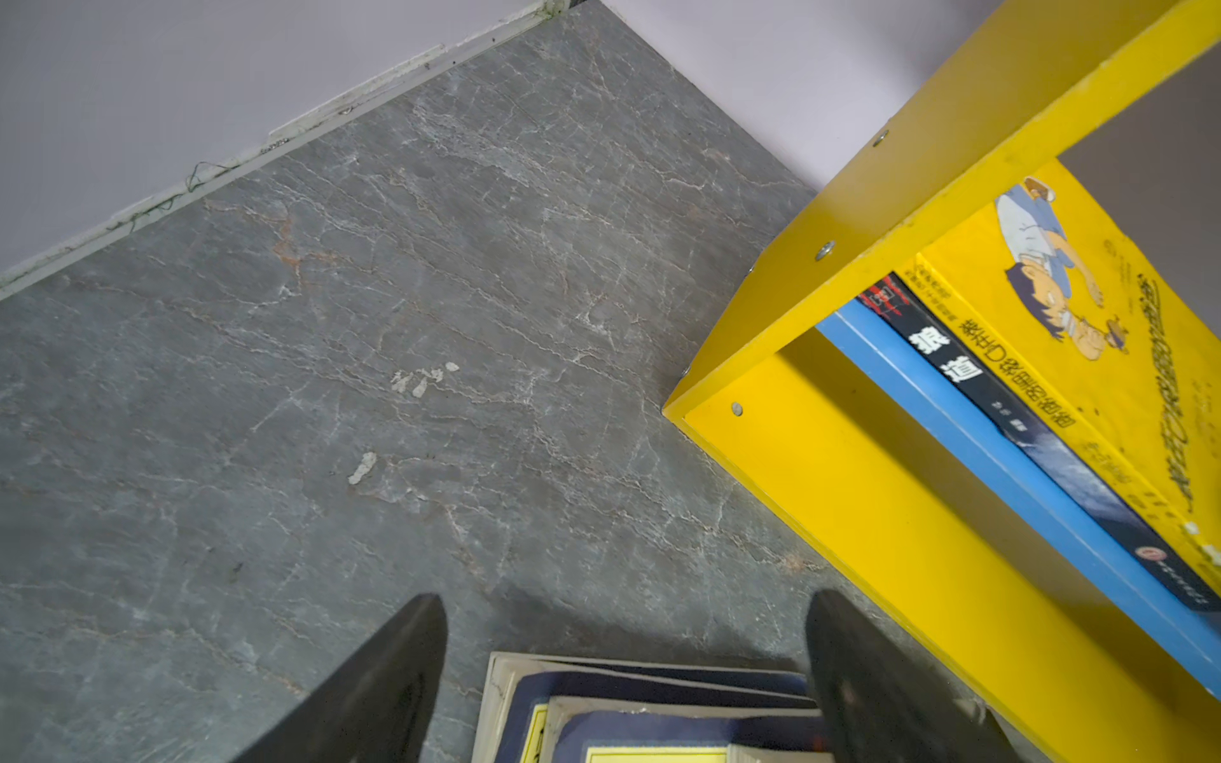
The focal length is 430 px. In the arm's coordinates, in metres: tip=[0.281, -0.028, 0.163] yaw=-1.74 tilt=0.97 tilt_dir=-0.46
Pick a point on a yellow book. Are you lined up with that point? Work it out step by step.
Yellow book: at (1036, 279)
Where the gripper would land if it went straight down: (497, 609)
Gap right in the picture ≈ 0.192 m
Gap up in the picture ≈ 0.123 m
Picture right, in the arm's axes = (cos(yaw), sin(yaw)) = (cos(-1.74), sin(-1.74)) = (-0.168, -0.986)
Picture up, in the arm's axes = (-sin(yaw), cos(yaw)) = (0.986, -0.168)
Move = gap right × picture right + gap up × picture up = 0.192 × (-0.168, -0.986) + 0.123 × (0.986, -0.168) = (0.089, -0.210) m
New position = tip + move = (0.281, -0.028) + (0.089, -0.210) = (0.370, -0.238) m
Distance to move = √(0.089² + (-0.210)²) = 0.228 m
Lined up (within 0.02 m)? 0.228 ≥ 0.02, so no
